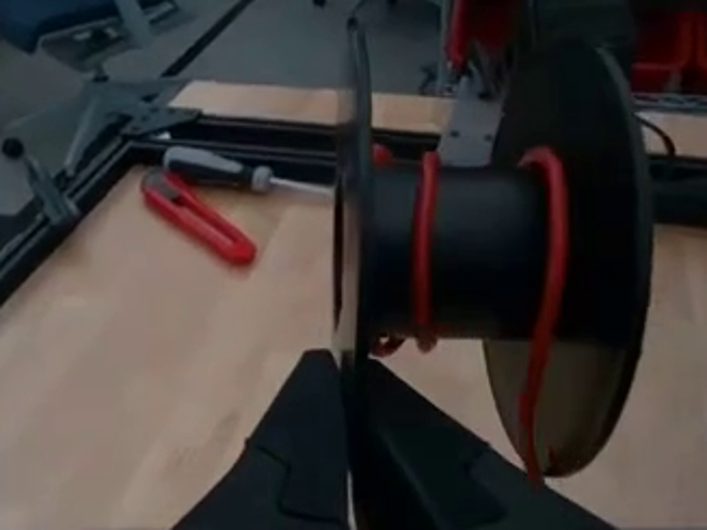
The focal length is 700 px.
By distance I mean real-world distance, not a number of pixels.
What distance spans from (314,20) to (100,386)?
115.78 inches

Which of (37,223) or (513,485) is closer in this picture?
(513,485)

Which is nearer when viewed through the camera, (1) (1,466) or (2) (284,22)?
(1) (1,466)

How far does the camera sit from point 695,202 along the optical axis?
542 millimetres

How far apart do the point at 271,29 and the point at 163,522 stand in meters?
2.983

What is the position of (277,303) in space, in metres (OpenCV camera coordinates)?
(-0.054, 0.028, 0.492)

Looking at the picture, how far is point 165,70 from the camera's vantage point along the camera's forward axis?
2.760 meters

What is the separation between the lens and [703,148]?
0.622m

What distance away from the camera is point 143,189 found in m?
0.601

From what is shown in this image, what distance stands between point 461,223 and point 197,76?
2.766 metres

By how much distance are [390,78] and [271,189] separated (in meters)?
2.127

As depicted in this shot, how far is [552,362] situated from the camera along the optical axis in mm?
118

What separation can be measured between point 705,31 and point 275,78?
1465 mm

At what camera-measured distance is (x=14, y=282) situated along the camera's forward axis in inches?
20.01

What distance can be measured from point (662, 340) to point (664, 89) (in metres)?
1.508

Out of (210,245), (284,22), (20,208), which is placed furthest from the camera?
(284,22)

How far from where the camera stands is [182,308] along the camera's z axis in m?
0.490

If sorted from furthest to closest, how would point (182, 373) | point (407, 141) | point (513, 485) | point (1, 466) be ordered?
point (407, 141) → point (182, 373) → point (1, 466) → point (513, 485)

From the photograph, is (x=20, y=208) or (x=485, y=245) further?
(x=20, y=208)

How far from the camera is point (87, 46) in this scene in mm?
1949

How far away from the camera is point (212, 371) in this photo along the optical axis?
44.4 cm

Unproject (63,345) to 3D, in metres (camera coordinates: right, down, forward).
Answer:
(-0.199, 0.055, 0.464)

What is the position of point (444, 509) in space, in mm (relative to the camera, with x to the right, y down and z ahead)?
(8, 22, 64)
